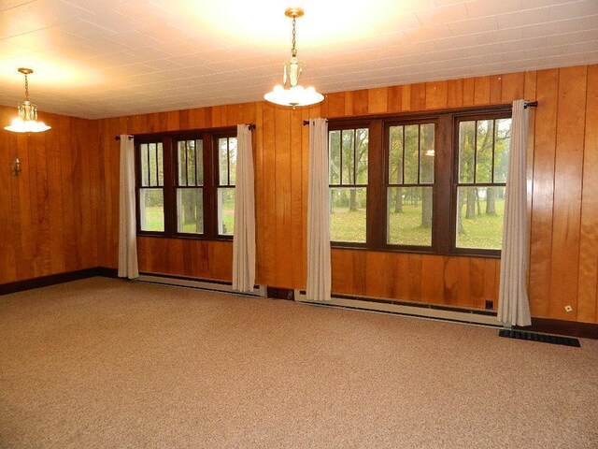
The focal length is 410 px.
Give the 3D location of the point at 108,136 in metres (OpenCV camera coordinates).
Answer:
(-3.29, -1.53, 7.04)

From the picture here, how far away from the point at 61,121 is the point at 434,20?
6.14 meters

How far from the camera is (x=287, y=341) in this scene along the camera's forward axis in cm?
408

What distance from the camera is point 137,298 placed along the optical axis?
5.73 meters

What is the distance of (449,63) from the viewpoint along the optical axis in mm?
3996

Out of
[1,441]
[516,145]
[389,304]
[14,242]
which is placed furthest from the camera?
[14,242]

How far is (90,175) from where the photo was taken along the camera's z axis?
7.14 m

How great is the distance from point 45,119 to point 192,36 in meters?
4.43

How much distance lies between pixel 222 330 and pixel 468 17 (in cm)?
366

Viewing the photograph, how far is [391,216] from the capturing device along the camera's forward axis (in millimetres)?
5133

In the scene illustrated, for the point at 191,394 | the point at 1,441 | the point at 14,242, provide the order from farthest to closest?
the point at 14,242 → the point at 191,394 → the point at 1,441

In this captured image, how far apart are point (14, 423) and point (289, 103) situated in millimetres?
2720

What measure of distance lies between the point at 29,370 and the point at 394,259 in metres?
3.88

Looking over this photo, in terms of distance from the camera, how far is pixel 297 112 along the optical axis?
5434 millimetres

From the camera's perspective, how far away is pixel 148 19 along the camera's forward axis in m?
2.96

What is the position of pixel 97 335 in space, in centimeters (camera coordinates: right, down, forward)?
(-211, 116, 425)

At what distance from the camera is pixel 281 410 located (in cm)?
278

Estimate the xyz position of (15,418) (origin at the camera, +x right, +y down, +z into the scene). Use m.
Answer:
(-1.86, 1.27, 2.66)

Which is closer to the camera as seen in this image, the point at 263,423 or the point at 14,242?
the point at 263,423

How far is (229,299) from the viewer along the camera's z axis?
18.7 feet

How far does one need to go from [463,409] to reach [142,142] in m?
6.12

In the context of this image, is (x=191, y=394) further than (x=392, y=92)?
No

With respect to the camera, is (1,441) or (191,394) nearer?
(1,441)
